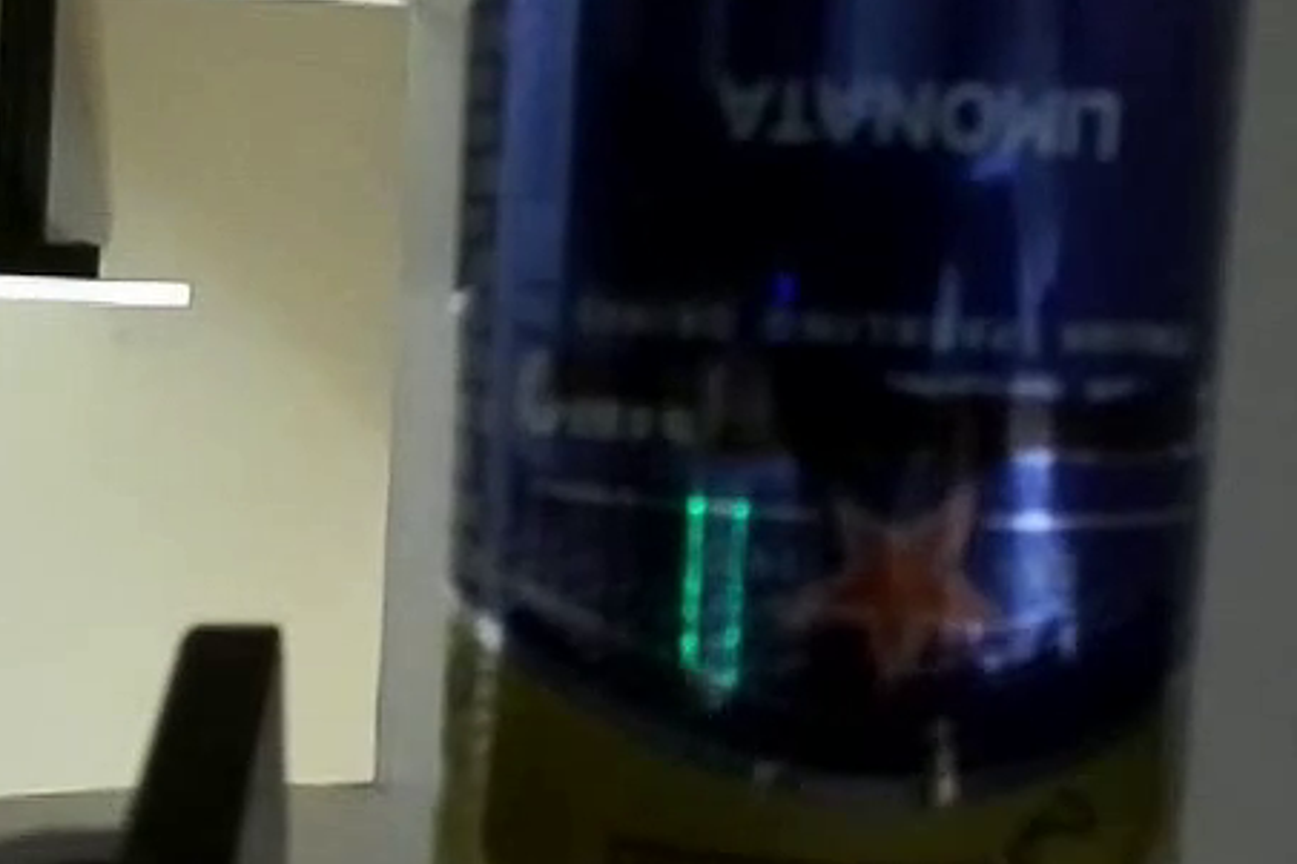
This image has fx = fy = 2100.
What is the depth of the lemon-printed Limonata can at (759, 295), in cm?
14.6
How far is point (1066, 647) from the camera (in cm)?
13.9
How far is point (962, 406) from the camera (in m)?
0.136
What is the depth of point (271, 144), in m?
2.375
